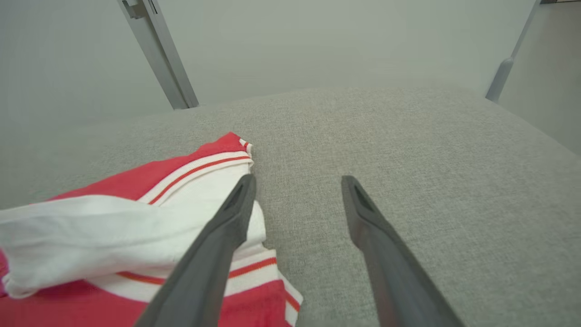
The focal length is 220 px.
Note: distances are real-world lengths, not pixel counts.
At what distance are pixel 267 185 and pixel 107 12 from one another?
1.909 ft

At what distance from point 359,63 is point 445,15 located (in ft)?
0.80

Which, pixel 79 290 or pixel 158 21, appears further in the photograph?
pixel 158 21

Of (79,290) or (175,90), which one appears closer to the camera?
(79,290)

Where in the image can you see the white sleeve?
[113, 231]

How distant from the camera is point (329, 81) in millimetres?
635

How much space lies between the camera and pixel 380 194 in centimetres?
17.6

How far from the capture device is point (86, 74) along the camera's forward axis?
21.19 inches

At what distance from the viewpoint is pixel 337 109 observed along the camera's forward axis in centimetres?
28.1

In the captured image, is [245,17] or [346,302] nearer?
[346,302]

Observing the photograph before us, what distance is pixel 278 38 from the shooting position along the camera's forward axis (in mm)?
548

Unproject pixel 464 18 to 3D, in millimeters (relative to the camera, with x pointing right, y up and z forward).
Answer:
(461, 378, 570)

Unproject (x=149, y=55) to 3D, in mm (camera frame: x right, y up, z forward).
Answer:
(-342, 259, 538)

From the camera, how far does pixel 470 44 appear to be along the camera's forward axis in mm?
616

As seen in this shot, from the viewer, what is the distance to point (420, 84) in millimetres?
329

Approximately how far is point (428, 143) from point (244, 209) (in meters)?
0.21

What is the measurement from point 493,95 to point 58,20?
122.2 centimetres

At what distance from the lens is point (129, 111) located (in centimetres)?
61.5
